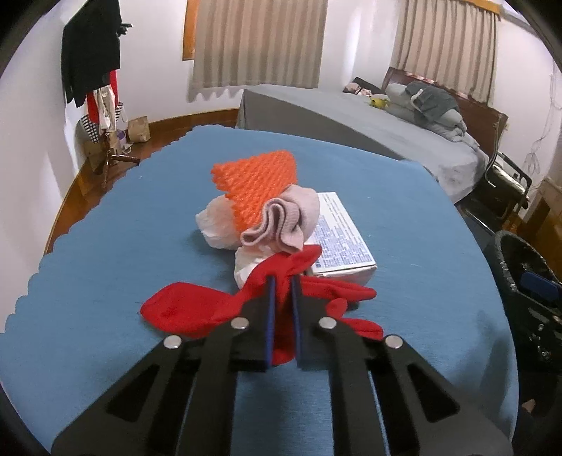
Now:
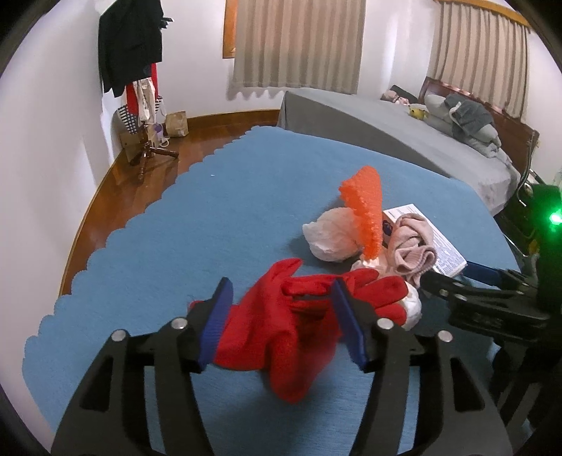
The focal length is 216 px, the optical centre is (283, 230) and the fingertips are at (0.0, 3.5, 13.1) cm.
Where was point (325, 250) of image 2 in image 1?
[211, 236]
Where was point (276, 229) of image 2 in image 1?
[185, 222]
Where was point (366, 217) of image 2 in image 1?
[236, 200]
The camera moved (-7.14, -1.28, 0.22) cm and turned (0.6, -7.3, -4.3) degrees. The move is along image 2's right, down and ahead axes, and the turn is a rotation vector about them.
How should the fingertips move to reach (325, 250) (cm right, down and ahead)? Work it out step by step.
In image 1: (211, 236)
Lens distortion: small
With the camera's turn undone = (211, 236) rotated by (-0.6, 7.3, 4.3) degrees = (240, 234)
Shift in x = 240 - 325 = -85 px
Pixels from centre = 240 - 283 = -43 px
Depth = (focal length * move right - pixels from centre * move ahead) / shift = (216 * (-7.14) - (-43) * 0.22) / (-85) = (-1542.24 - (-9.46)) / (-85) = -1532.78 / (-85) = 18.0 cm
Right of the camera = (x - centre x) * depth / focal length = (325 - 283) * 18.0 / 216 = 3.5 cm
Down from the camera = (y - centre y) * depth / focal length = (250 - 230) * 18.0 / 216 = 1.7 cm
Offset = (right, down, depth) - fingertips = (3.5, 1.7, 18.0) - (0.0, 3.5, 13.1) = (3.5, -1.8, 4.9) cm
Between the fingers? no
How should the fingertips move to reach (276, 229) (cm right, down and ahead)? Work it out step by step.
In image 1: (185, 222)
Lens distortion: too large to triangulate
Depth by eye: about 22.8 cm
Right of the camera = (x - centre x) * depth / focal length = (276 - 283) * 22.8 / 216 = -0.7 cm
Down from the camera = (y - centre y) * depth / focal length = (229 - 230) * 22.8 / 216 = -0.1 cm
Offset = (right, down, depth) - fingertips = (-0.7, -0.1, 22.8) - (0.0, 3.5, 13.1) = (-0.7, -3.6, 9.7) cm
Between the fingers? no
